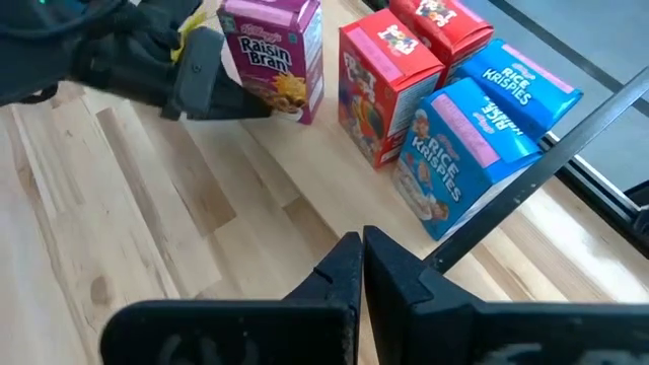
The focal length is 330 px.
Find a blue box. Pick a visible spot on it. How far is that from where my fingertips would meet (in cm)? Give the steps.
Where the fingertips would meet: at (363, 240), depth ≈ 10.9 cm
Blue box: at (467, 151), depth ≈ 19.8 cm
Ahead = object depth - fingertip depth = 19.8 - 10.9 = 8.9 cm
Right of the fingertips ≈ 7.2 cm
Down from the fingertips ≈ -3.8 cm
Straight-line distance = √(ahead² + right² + down²) = √(8.9² + 7.2² + (-3.8)²) = 12.1 cm
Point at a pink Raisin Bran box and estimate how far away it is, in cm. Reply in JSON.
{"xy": [271, 28], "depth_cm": 24.7}
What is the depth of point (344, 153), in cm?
33.9
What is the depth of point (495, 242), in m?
0.34
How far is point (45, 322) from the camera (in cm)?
31.6
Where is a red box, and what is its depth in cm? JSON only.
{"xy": [390, 69], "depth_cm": 22.7}
